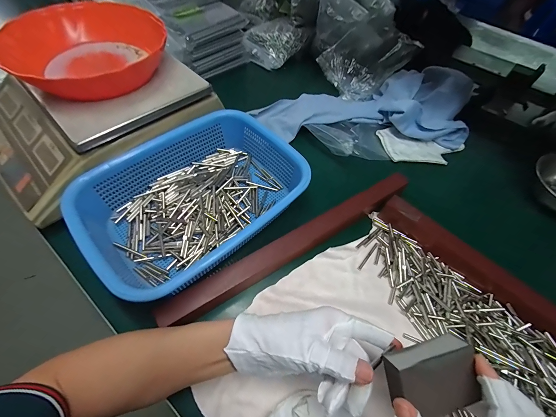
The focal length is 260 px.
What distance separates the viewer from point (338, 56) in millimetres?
552

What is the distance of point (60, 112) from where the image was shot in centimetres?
33.9

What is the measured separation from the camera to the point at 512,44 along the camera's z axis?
731 mm

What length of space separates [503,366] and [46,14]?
2.467 ft

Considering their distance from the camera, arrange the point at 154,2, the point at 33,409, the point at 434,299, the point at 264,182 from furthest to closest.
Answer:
1. the point at 154,2
2. the point at 264,182
3. the point at 434,299
4. the point at 33,409

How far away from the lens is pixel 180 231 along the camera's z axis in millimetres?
362

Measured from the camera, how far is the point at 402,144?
1.621ft

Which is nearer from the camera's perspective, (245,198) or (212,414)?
(212,414)

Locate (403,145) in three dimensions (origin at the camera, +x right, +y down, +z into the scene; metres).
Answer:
(0.241, -0.120, 0.491)

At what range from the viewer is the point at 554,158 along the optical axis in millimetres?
424

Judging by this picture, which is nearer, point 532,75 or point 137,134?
point 137,134

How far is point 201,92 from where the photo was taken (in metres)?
0.39

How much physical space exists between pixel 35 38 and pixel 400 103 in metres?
0.58

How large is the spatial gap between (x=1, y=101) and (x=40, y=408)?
1.441ft

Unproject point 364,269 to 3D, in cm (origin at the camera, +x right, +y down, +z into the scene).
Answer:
(12.2, 8.6, 36.0)

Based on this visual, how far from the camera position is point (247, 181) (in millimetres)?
419

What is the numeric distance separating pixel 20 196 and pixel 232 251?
28.5 centimetres

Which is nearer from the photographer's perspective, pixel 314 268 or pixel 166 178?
pixel 314 268

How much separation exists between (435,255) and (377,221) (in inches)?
3.53

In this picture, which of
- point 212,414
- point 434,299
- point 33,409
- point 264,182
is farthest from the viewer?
point 264,182

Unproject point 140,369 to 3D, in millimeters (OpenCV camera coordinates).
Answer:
(-129, 150, 239)

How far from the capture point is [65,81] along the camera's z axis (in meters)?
0.30

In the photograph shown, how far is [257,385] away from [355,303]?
152mm
